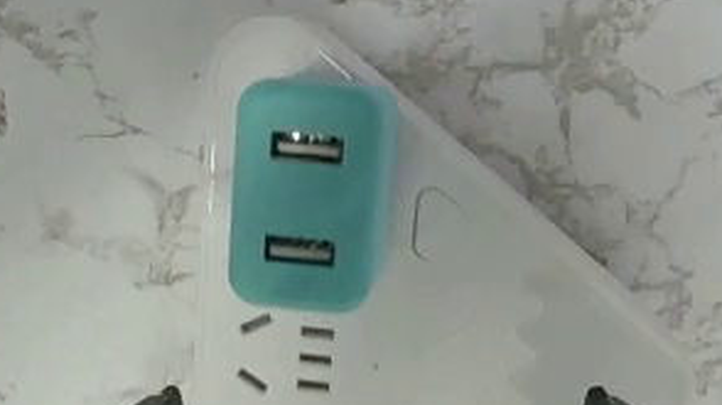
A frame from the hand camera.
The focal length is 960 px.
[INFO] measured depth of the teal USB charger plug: 16cm
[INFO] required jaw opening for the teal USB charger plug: 3cm
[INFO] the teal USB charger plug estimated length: 4cm
